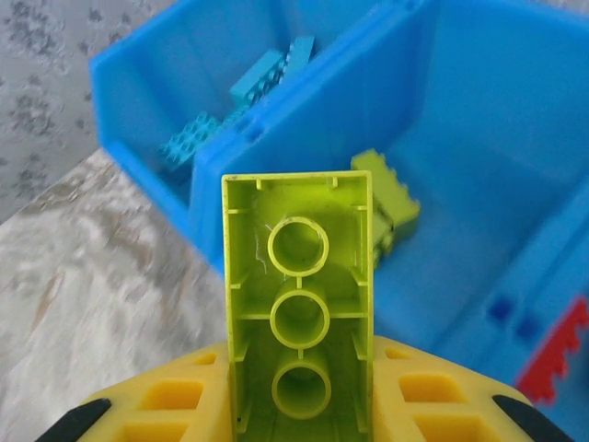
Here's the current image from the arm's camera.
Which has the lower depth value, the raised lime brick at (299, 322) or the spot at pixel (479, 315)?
the raised lime brick at (299, 322)
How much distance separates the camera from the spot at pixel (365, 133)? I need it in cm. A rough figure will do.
~27 cm
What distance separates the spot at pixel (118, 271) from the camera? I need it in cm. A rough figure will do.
~30 cm
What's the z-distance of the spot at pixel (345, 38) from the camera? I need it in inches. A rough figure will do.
~9 in
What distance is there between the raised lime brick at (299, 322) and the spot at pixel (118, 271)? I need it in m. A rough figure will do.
~0.26 m
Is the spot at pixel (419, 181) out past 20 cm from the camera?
yes
